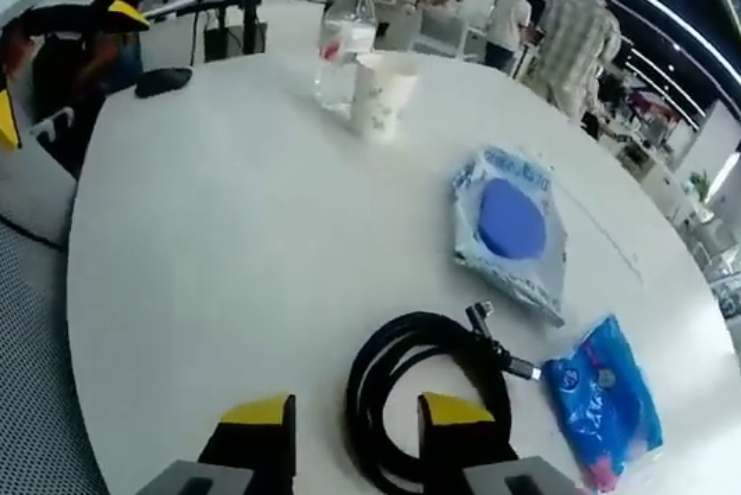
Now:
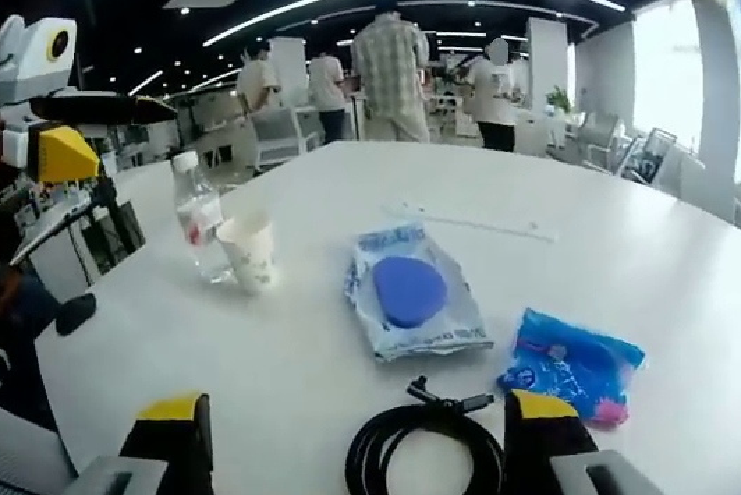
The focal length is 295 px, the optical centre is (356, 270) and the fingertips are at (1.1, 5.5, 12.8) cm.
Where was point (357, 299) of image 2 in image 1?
[461, 196]
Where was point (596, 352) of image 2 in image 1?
[632, 404]
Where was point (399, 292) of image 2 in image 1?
[501, 216]
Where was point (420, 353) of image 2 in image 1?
[499, 281]
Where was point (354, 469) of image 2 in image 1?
[363, 362]
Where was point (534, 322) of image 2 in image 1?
[611, 331]
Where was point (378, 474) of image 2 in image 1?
[384, 382]
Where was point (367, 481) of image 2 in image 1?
[366, 383]
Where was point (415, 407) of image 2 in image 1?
[463, 331]
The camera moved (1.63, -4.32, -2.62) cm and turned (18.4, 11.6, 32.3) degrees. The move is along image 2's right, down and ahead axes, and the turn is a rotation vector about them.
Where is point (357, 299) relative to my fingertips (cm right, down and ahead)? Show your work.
Same point in image 1: (461, 196)
Lens distortion: too large to triangulate
Depth by eye ≈ 30.7 cm
Right of the camera = (x − centre x) × depth / focal length = (357 − 356) × 30.7 / 295 = 0.1 cm
Down from the camera = (y − centre y) × depth / focal length = (299 − 270) × 30.7 / 295 = 3.0 cm
Offset = (right, down, depth) − fingertips = (0.1, 3.0, 30.7) − (1.1, 5.5, 12.8) = (-1.0, -2.5, 17.9) cm
Between the fingers? no
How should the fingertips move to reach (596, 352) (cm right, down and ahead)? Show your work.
Same point in image 1: (632, 404)
Lens distortion: too large to triangulate
Depth by eye ≈ 18.0 cm
Right of the camera ≈ 20.2 cm
Down from the camera ≈ 6.8 cm
Offset = (right, down, depth) − fingertips = (20.2, 6.8, 18.0) − (1.1, 5.5, 12.8) = (19.1, 1.3, 5.2) cm
Between the fingers? no
